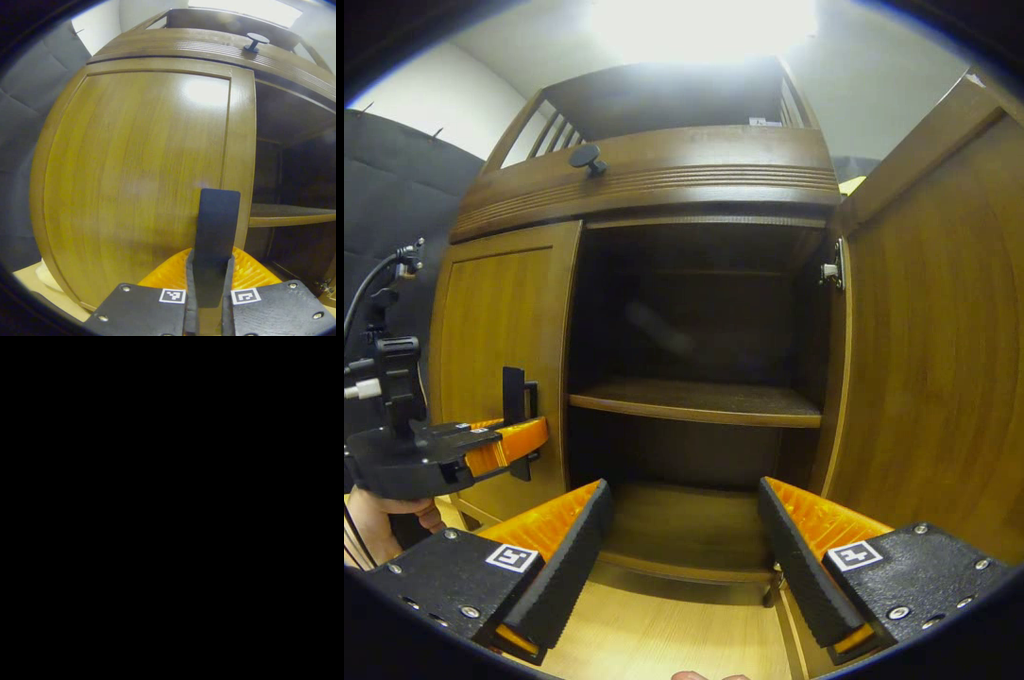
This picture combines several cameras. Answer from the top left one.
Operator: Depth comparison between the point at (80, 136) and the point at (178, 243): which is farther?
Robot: the point at (80, 136)
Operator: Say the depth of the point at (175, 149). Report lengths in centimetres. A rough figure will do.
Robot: It's about 13 cm away.
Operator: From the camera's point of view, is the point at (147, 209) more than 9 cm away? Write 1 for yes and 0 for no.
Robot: 1
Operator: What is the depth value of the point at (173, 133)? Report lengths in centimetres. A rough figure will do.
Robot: Around 13 cm.
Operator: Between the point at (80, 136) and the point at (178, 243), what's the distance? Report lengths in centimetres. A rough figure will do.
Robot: Just about 14 cm.
